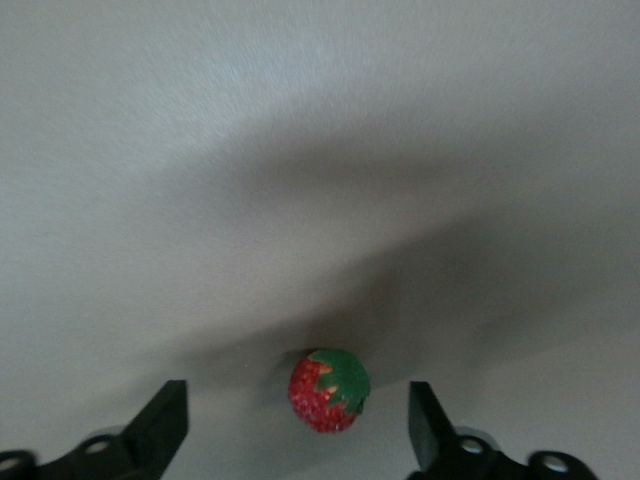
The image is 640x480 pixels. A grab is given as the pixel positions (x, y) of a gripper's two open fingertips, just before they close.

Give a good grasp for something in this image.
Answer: [[263, 376], [394, 377]]

